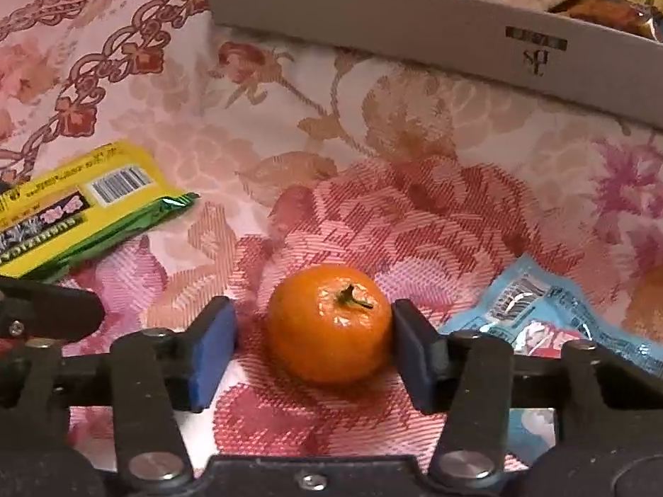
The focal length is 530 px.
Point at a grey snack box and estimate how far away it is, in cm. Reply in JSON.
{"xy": [607, 69], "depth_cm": 16.9}
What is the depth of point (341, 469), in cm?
5.8
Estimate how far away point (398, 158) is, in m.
0.213
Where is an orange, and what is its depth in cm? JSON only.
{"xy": [327, 316], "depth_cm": 14.0}
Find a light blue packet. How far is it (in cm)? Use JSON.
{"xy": [536, 309], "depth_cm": 15.8}
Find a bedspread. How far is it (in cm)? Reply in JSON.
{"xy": [426, 178], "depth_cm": 20.6}
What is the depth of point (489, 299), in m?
0.164
